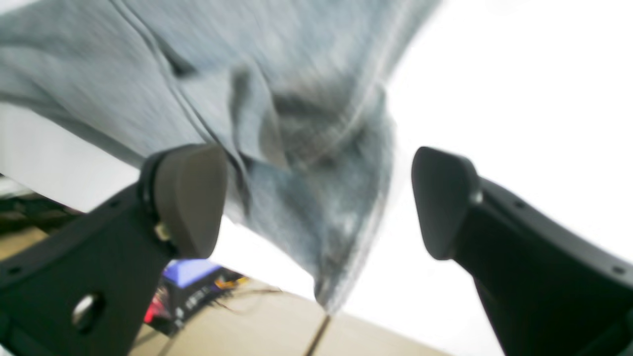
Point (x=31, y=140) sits 33.1 cm from the camera.
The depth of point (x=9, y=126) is 34.6 cm.
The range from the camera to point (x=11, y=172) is 36.5 cm.
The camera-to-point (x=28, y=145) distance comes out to 33.6 cm.
